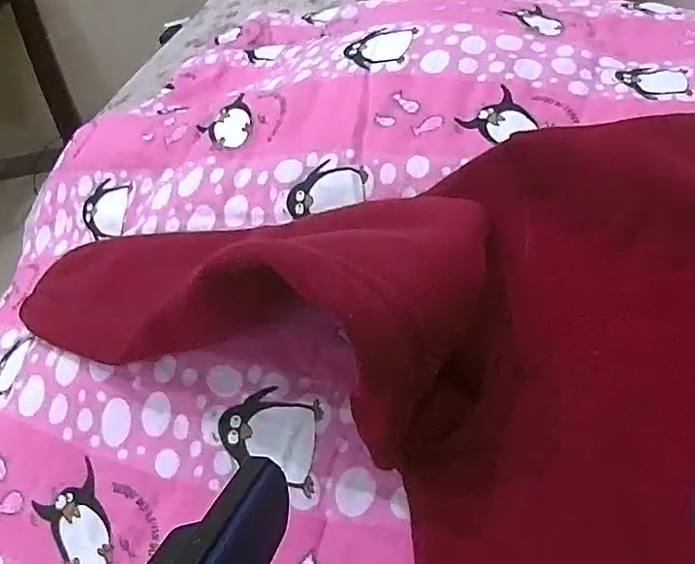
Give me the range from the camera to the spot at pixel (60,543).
Looks like 24.8 cm.
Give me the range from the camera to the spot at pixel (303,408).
Looks like 27.8 cm.
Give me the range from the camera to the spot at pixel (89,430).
Looks like 28.4 cm.
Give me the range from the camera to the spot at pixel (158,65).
Looks like 72.6 cm.
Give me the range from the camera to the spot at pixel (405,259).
Looks like 22.4 cm.
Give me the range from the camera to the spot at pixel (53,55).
Looks like 154.9 cm.
